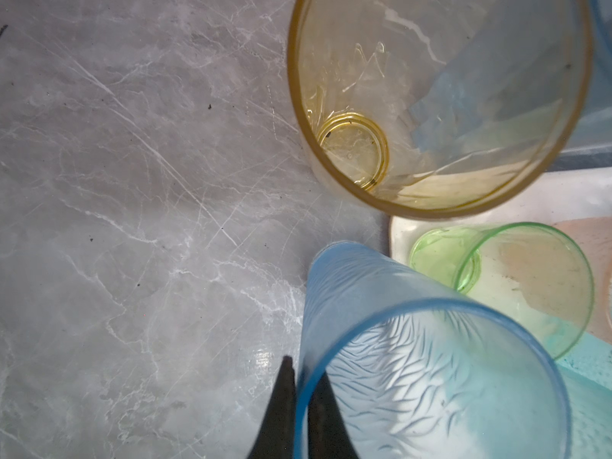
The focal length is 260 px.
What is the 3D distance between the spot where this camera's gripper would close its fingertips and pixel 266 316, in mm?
128

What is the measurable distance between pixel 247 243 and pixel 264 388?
117 millimetres

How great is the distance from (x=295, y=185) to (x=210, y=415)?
198 millimetres

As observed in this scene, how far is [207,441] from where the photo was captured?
0.226 meters

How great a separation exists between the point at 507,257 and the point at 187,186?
0.798 ft

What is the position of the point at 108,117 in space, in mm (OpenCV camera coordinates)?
(-160, -85, 204)

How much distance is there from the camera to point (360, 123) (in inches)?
8.06

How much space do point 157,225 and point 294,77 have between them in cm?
18.9

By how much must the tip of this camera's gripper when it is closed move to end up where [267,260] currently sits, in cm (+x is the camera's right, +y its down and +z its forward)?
(-3.0, -2.5, 11.9)

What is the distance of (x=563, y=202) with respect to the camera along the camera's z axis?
209mm

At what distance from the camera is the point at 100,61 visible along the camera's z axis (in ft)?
0.659

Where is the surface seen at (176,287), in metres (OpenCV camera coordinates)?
(-0.109, 0.045, 0.215)

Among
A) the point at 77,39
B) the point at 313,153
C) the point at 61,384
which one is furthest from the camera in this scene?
the point at 61,384

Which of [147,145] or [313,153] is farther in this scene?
[147,145]

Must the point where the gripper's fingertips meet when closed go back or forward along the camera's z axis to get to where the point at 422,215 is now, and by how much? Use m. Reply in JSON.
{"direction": "back", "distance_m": 0.021}

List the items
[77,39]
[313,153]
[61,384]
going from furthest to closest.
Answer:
1. [61,384]
2. [77,39]
3. [313,153]

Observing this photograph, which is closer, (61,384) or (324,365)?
(324,365)

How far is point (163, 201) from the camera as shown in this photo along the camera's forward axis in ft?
0.688

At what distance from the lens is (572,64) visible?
2.83 inches

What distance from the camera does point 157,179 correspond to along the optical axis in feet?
0.684

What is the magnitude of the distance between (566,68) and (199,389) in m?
0.281

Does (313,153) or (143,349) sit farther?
(143,349)

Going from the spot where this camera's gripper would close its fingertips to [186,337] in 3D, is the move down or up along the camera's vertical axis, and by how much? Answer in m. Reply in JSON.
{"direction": "down", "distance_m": 0.037}

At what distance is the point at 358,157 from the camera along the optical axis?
0.208m

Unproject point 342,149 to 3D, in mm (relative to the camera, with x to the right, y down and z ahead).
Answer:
(29, -60, 207)

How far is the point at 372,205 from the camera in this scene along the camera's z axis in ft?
0.240

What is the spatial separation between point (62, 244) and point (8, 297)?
64 millimetres
